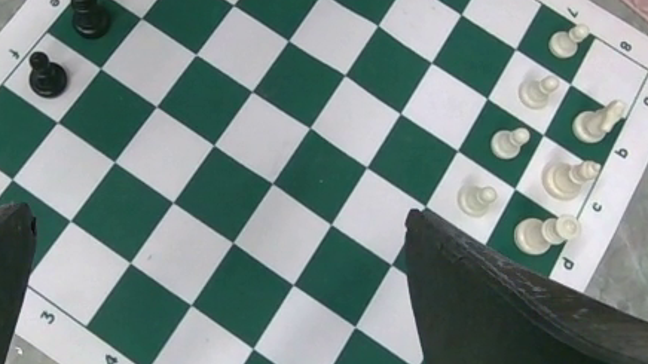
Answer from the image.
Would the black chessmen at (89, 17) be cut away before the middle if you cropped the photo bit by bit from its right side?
No
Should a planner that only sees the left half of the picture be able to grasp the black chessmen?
Yes
